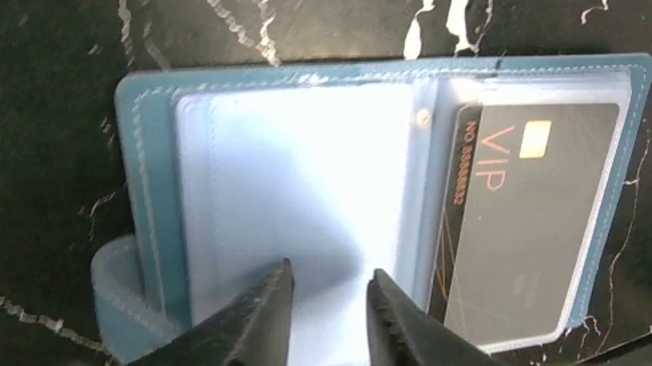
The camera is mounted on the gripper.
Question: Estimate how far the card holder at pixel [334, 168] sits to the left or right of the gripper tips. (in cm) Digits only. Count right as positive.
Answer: +0.2

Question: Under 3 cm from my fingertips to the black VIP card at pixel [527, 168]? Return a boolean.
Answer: false

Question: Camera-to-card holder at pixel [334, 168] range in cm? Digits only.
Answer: 14.5

